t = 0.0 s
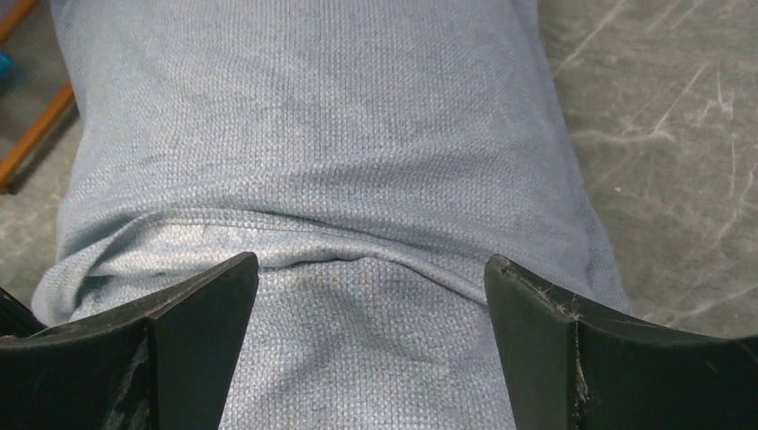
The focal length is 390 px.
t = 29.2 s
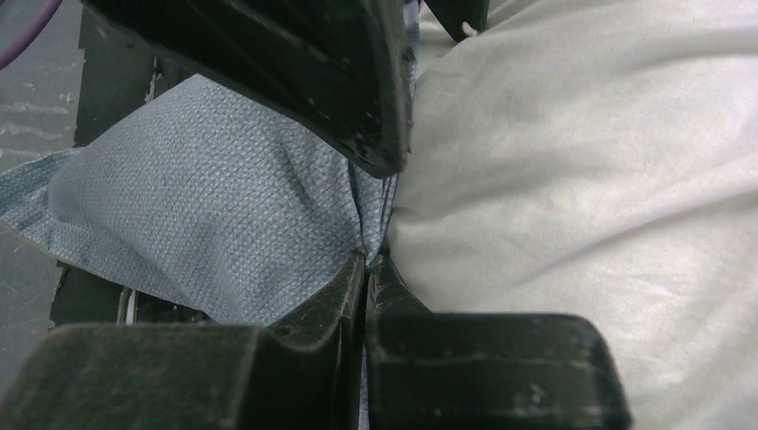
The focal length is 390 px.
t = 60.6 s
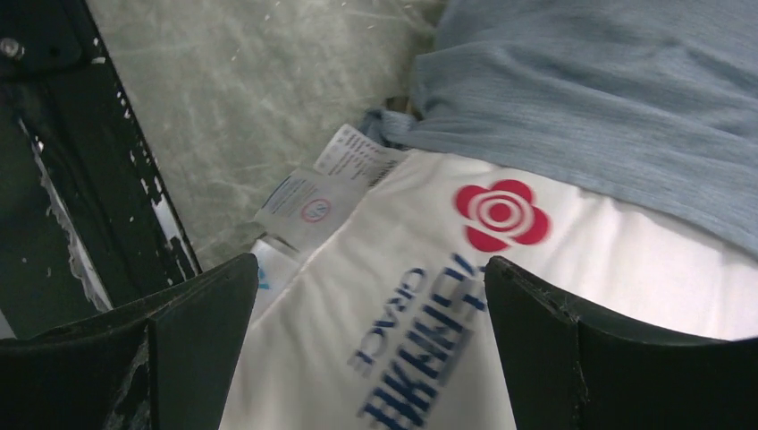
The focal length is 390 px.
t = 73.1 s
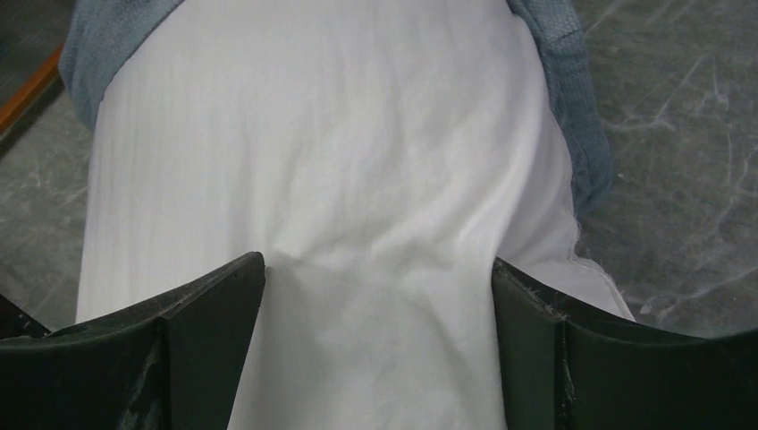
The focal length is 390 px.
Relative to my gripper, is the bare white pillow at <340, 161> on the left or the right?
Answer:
Left.
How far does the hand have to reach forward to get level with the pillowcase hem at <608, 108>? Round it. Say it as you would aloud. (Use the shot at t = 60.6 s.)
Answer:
Eight centimetres.
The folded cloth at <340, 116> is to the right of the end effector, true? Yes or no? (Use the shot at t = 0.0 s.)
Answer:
No.
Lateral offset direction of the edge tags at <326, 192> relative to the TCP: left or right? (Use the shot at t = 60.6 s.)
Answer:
Left.
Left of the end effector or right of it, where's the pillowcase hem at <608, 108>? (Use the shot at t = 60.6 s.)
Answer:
Right.
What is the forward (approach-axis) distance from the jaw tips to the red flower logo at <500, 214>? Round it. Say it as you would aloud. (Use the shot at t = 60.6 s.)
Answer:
Three centimetres.
